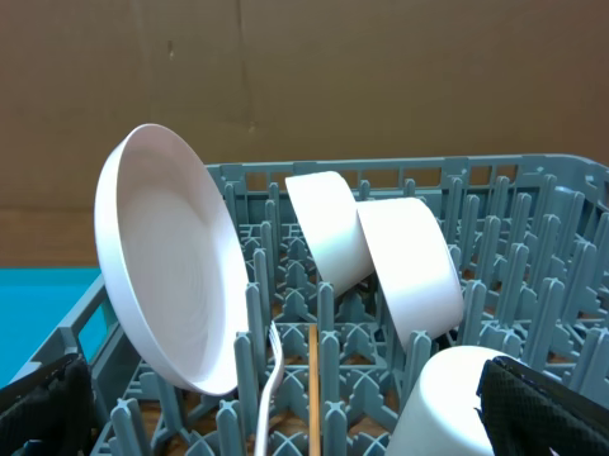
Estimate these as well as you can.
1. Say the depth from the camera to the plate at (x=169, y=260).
0.285 m
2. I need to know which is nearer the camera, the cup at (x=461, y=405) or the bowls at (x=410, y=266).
the cup
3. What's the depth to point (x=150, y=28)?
0.540 m
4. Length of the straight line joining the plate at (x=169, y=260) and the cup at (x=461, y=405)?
0.203 m
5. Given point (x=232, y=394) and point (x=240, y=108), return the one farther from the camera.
point (x=240, y=108)
